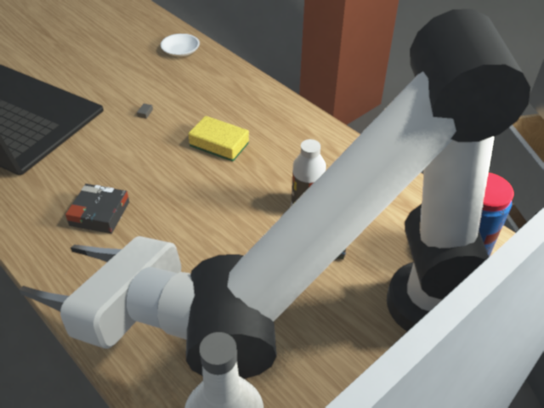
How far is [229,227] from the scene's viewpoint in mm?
998

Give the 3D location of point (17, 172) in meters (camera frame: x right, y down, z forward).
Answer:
(-0.443, -0.054, 1.066)

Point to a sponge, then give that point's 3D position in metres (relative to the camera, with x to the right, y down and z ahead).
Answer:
(218, 138), at (-0.096, -0.117, 1.103)

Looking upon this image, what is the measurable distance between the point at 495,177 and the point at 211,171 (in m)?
0.477

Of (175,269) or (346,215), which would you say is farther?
(175,269)

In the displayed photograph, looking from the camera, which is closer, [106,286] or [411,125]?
[411,125]

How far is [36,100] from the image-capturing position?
120.8 centimetres

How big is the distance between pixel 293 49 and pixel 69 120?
1.806 metres

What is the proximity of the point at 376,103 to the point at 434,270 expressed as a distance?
183.4 cm

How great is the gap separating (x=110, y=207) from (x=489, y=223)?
581 millimetres

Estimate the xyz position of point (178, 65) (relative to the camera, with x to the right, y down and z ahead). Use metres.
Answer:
(-0.202, -0.298, 1.321)

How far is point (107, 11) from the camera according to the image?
148.0 centimetres

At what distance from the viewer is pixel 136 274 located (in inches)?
27.35

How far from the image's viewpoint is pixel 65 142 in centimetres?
114.0

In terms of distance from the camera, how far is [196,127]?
3.693ft

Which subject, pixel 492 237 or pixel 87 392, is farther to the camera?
pixel 87 392

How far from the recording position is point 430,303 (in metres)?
0.836

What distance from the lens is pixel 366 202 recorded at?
59.5 centimetres

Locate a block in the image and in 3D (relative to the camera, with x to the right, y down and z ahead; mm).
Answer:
(144, 110), at (-246, -180, 1189)
